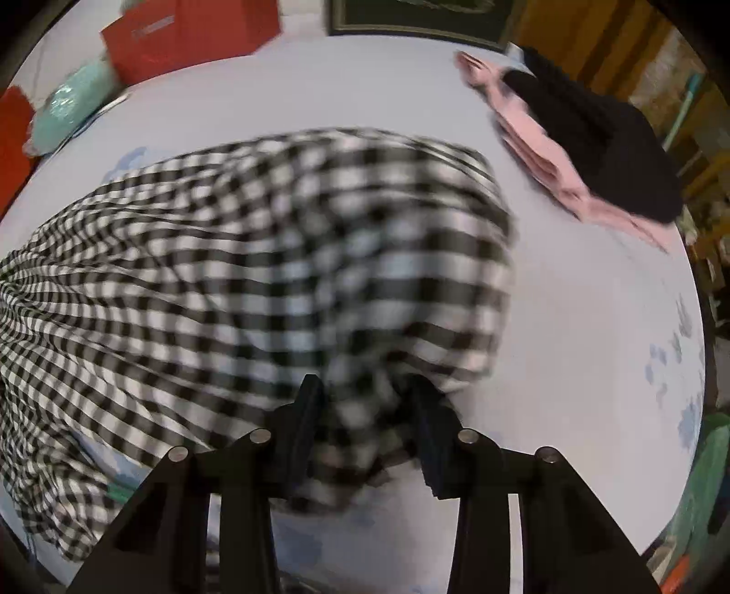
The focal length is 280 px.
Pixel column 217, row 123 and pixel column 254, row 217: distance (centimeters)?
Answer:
13.1
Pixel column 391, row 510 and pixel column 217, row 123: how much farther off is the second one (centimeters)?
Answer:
6.8
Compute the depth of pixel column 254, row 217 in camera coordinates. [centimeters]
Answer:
14.1
